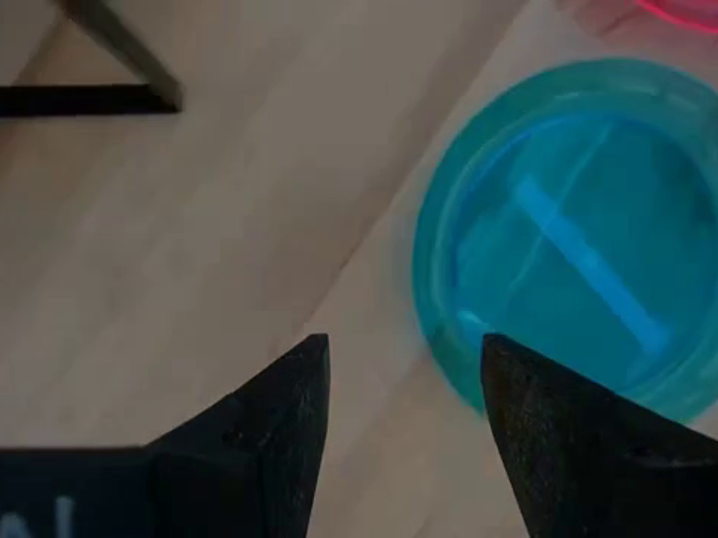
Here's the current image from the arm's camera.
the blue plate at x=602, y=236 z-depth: 0.205 m
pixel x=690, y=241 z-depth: 0.209 m
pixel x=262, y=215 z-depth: 0.193 m
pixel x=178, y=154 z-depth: 0.187 m
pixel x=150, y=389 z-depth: 0.196 m
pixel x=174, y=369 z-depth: 0.196 m
